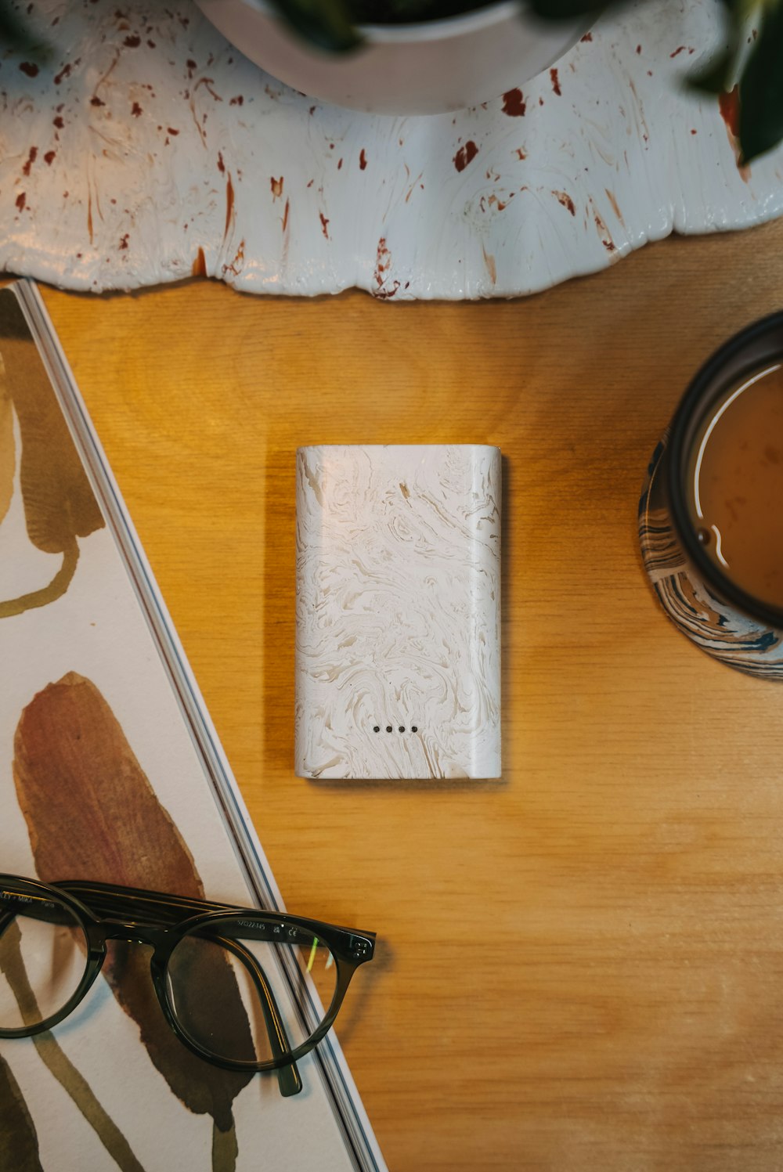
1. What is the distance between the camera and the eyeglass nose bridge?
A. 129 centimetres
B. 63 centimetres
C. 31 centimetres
C
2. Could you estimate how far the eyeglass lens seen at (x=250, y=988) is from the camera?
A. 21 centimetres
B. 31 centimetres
B
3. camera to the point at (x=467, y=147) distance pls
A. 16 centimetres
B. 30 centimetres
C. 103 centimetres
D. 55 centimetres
B
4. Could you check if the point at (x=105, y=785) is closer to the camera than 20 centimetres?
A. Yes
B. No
B
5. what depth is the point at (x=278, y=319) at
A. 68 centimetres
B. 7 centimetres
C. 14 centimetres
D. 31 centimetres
D
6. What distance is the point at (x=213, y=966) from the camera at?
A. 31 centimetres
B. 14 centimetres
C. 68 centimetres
A
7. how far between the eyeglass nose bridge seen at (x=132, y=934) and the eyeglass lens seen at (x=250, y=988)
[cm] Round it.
3 centimetres.
